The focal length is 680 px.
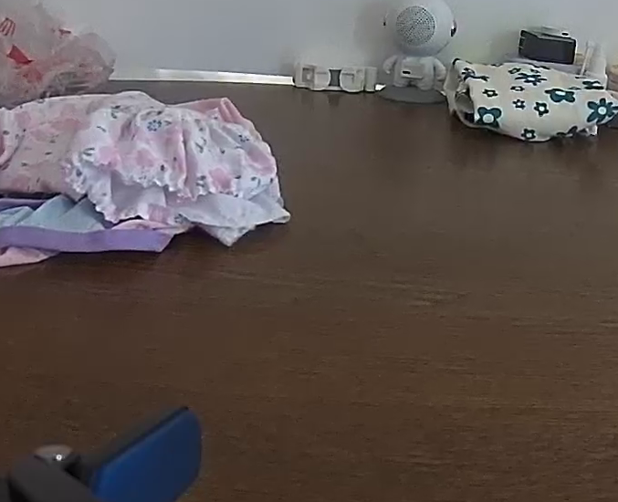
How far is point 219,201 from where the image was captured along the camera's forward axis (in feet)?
1.265

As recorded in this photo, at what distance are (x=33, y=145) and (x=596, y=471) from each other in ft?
1.354

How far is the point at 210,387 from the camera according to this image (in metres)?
0.257

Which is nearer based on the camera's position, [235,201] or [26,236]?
[26,236]

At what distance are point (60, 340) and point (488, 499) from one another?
0.191 metres

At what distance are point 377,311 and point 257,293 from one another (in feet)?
0.195

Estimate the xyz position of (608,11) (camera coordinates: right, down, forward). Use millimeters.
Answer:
(373, -311, 766)

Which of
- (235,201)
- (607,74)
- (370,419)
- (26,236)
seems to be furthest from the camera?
(607,74)

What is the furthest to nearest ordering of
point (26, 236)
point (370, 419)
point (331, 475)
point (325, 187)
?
point (325, 187) > point (26, 236) > point (370, 419) > point (331, 475)

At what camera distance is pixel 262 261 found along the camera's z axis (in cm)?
36.3

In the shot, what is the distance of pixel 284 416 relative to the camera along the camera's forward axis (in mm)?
241

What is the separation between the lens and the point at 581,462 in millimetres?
213

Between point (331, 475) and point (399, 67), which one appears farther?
point (399, 67)

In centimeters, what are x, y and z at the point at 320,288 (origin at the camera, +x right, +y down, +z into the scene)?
(0.6, 1.9, 33.4)

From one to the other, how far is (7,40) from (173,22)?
227 mm

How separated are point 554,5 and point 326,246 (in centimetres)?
58.1

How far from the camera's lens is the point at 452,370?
270mm

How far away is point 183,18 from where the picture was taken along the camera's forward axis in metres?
0.850

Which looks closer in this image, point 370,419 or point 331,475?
point 331,475

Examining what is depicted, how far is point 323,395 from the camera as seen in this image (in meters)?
0.253

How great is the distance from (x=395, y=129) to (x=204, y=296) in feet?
1.221

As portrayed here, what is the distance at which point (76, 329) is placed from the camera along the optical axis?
292 millimetres

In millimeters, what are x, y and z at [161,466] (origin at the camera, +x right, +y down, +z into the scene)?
(-29, 40, 122)
